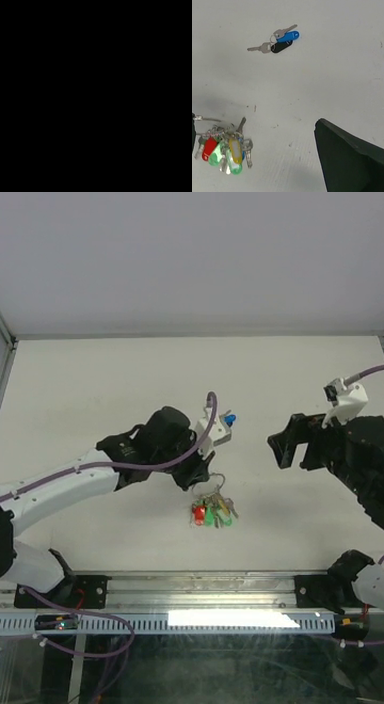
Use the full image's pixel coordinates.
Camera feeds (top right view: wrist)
Prompt: Say the depth of the dark-headed key @ column 279, row 46. Tell me briefly.
Response: It's 47.1 cm away.

Prompt: What depth would a depth sensor at the camera report for pixel column 245, row 174? Tell me briefly.
Response: Somewhere near 40.4 cm.

Prompt: Distance from camera: which is greater, pixel column 356, row 14 or pixel column 252, row 189? Tell me briefly.
Response: Probably pixel column 356, row 14.

Prompt: Does pixel column 216, row 21 appear closer to the camera than pixel column 356, row 83 in this picture?
Response: No.

Prompt: From the dark-headed key @ column 279, row 46, how far is pixel column 252, row 189? Tell me briefly.
Response: About 28.3 cm.

